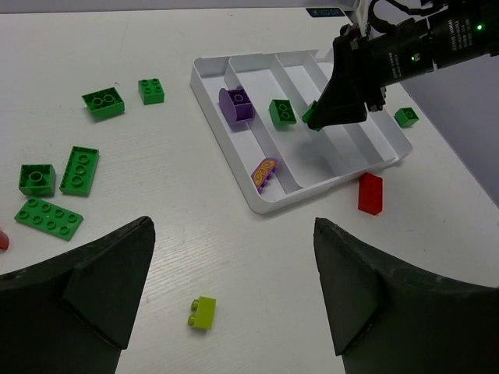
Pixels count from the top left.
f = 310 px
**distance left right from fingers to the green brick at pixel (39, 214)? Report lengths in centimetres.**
left: 23.1 cm

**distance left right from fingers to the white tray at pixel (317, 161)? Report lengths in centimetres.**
right: 12.6 cm

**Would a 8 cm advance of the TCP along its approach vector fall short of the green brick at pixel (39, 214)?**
yes

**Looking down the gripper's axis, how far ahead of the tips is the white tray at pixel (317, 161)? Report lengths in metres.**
0.278 m

